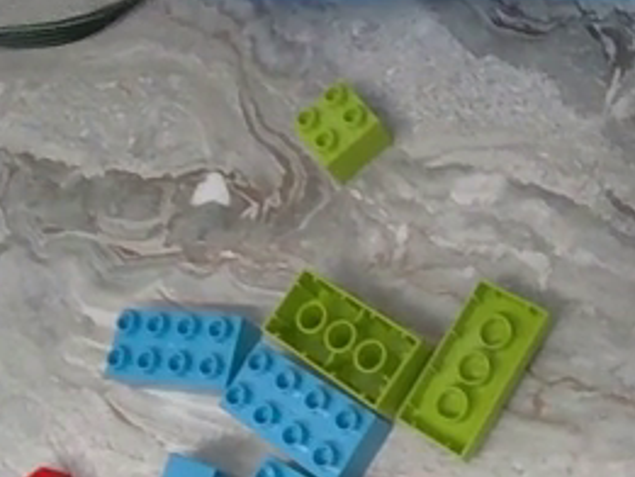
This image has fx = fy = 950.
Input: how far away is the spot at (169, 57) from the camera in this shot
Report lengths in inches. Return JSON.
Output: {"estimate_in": 20}
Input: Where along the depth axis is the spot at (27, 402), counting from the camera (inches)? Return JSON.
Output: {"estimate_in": 18}
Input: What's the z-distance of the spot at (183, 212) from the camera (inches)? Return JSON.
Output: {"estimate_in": 18}
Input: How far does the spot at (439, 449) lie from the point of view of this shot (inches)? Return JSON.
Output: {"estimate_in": 14}
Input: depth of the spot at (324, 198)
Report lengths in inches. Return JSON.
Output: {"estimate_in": 17}
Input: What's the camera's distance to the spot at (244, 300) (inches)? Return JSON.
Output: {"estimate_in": 17}
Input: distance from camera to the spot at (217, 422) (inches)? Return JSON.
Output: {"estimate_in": 16}
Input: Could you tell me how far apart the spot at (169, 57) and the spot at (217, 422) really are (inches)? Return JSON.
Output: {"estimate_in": 8}
